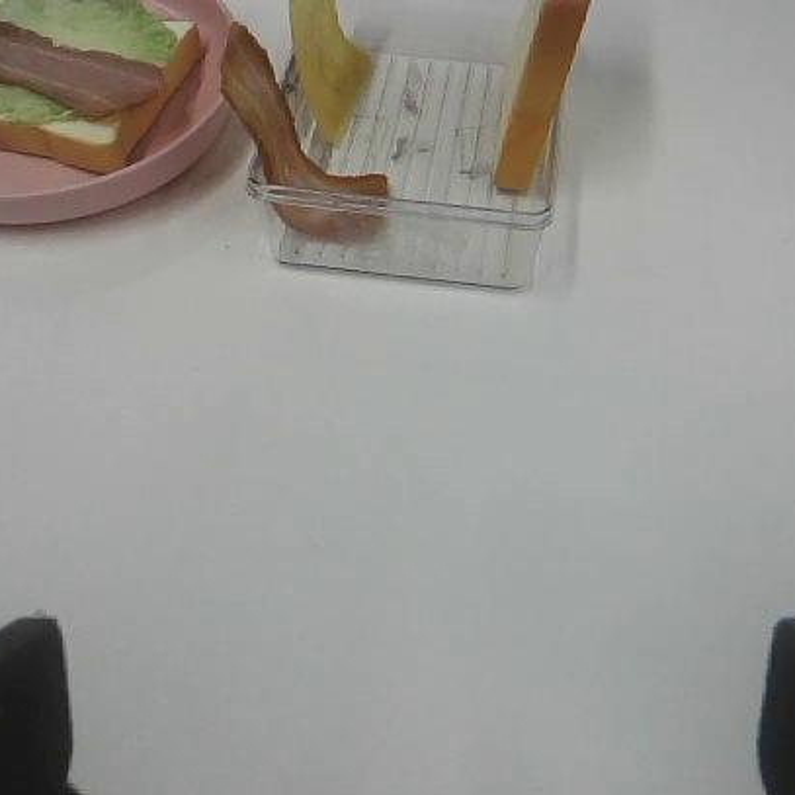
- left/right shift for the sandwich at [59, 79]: left 163 millimeters
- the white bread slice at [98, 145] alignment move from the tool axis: left 141 millimeters, then up 35 millimeters
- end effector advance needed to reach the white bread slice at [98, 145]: 377 millimeters
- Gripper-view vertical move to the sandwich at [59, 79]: up
